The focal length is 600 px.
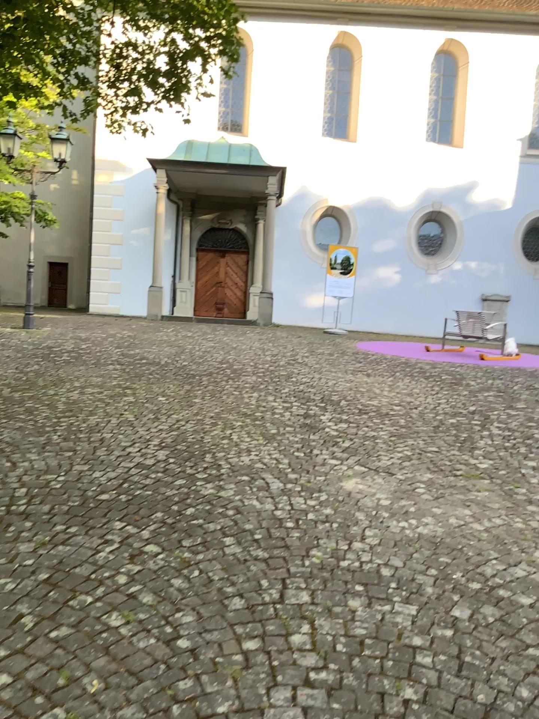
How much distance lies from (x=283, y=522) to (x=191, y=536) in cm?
53

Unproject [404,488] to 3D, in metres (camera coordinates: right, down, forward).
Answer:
(0.89, 0.90, 3.92)

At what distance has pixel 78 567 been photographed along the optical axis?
8.53 ft

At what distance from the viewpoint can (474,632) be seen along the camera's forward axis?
225 cm

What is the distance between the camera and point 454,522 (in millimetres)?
3350

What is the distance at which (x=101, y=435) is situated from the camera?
15.2 ft

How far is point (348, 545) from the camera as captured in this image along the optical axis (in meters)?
2.99

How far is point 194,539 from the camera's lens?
9.66ft

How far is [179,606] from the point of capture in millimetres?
2334

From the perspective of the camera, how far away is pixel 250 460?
430 cm

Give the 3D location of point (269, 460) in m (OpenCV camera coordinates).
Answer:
(0.01, 0.80, 4.35)

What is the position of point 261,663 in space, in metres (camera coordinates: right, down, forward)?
(-0.02, 1.05, 2.02)

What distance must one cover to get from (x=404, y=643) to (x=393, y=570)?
58 cm

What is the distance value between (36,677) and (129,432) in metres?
2.92

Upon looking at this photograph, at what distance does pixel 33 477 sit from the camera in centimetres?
366

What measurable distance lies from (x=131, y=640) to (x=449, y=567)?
1.49 meters

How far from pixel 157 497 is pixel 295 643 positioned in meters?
1.54
